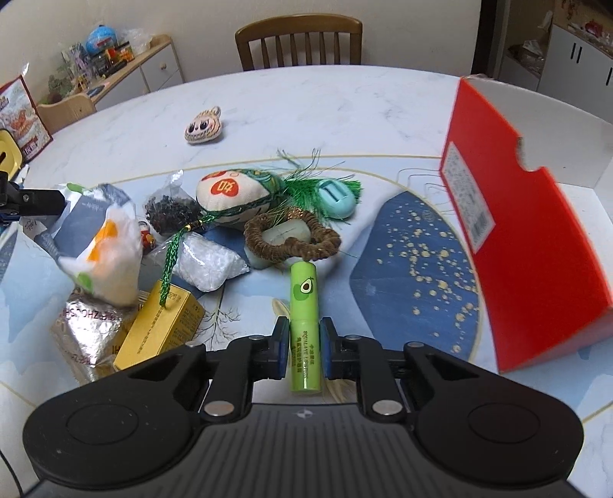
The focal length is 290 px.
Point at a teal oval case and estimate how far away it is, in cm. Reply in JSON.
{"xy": [337, 197], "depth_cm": 23.6}
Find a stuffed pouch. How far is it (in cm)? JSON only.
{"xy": [234, 195], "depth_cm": 21.1}
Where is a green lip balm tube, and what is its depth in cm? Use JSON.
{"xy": [304, 326], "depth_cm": 13.4}
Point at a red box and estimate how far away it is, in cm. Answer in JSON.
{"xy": [533, 245], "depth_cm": 12.7}
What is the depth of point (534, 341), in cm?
12.1
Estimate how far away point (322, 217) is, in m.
0.242
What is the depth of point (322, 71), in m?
0.438
